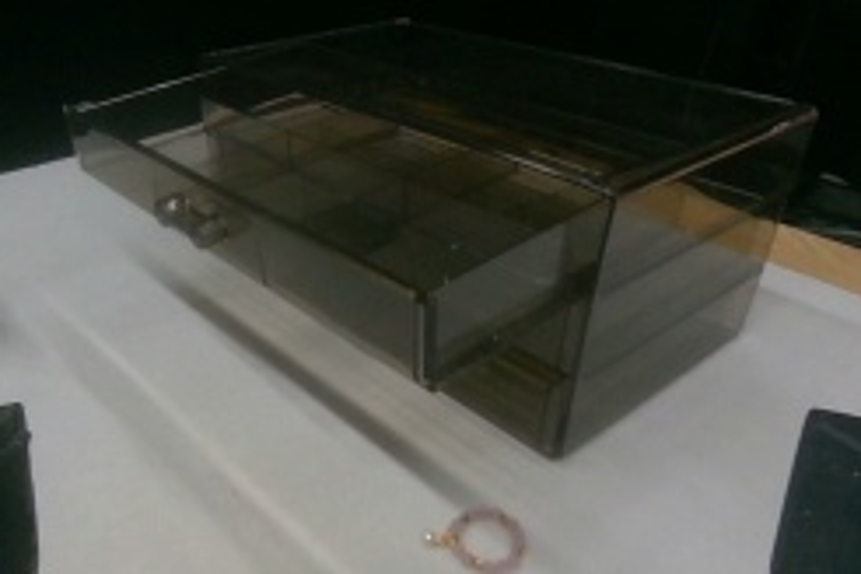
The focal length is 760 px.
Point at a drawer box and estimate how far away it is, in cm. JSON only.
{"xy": [512, 267], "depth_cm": 21.4}
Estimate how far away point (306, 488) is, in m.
0.28
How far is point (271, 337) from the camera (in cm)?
35.7
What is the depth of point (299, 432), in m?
0.30
